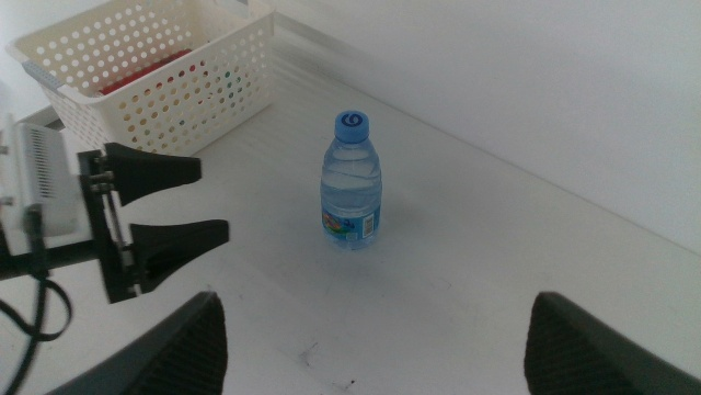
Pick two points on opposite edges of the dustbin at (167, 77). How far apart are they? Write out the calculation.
Physical size: about 28.2 cm
Opposite edges: (30, 77), (269, 77)
Size in pixels = 269 - 30 = 239 px
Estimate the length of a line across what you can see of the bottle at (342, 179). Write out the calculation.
Physical size: about 6.0 cm
Opposite edges: (321, 179), (381, 179)
Size in pixels = 381 - 321 = 60 px
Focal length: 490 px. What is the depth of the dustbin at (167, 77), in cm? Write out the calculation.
Depth = focal length * physical size / size in pixels = 490 * 28.2 / 239 = 57.8 cm
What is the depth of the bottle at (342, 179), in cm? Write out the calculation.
Depth = focal length * physical size / size in pixels = 490 * 6.0 / 60 = 49.0 cm
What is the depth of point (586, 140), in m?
0.568
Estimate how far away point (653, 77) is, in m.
0.481
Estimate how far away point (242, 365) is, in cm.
47.8
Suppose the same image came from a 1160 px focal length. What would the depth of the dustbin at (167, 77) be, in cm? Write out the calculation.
Depth = focal length * physical size / size in pixels = 1160 * 28.2 / 239 = 136.9 cm
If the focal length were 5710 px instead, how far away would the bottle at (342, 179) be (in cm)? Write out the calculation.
Depth = focal length * physical size / size in pixels = 5710 * 6.0 / 60 = 571.0 cm
